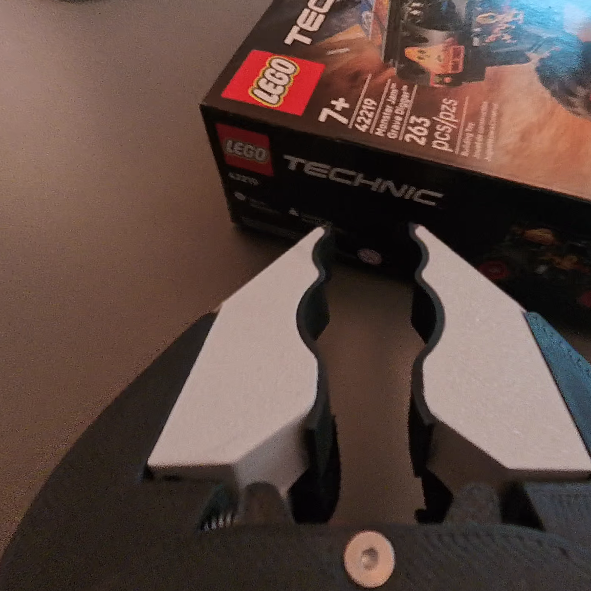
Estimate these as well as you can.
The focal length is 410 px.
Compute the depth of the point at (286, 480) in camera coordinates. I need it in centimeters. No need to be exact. The depth is 8 cm.
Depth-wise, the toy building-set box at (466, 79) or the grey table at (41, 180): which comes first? That's the toy building-set box.
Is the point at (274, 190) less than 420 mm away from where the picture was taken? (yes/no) yes
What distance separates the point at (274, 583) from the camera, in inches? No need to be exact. 2 in or so.
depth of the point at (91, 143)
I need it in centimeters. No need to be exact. The point at (91, 143) sits about 24 cm away.
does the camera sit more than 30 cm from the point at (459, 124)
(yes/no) no
